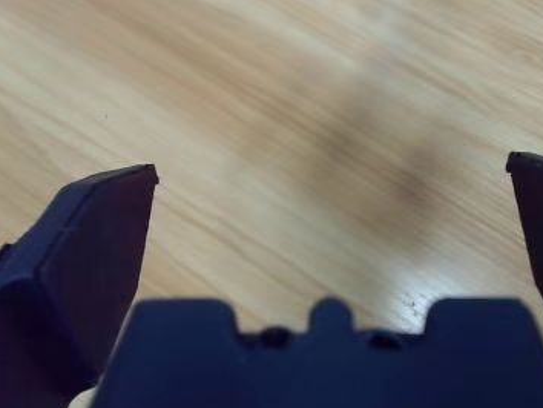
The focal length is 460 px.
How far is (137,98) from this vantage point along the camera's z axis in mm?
304

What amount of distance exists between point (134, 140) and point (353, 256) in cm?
15.7

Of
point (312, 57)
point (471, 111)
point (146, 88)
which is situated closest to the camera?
point (471, 111)

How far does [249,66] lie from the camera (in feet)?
0.947

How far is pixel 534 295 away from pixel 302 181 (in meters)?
0.146

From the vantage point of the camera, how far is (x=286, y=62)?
0.283 m

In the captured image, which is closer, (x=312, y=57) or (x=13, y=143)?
(x=312, y=57)

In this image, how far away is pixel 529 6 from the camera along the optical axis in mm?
252

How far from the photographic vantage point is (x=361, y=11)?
275 millimetres

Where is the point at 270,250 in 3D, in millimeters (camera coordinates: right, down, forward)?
(0, 28, 274)

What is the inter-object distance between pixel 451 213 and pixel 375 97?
8.3cm

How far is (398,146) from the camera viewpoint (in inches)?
10.34

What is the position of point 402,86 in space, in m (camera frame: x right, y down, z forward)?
(0.079, -0.071, 0.265)

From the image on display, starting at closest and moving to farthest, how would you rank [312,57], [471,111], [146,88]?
1. [471,111]
2. [312,57]
3. [146,88]

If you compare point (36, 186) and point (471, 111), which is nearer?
point (471, 111)

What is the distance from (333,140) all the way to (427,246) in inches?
3.28

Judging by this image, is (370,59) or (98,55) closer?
(370,59)

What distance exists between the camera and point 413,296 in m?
0.252

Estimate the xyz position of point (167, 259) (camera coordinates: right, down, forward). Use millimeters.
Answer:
(-62, 34, 288)

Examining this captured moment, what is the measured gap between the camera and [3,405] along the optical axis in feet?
0.254

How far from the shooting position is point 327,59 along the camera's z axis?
27.7cm

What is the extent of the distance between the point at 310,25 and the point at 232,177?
0.351 feet

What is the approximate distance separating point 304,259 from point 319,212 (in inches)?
1.16
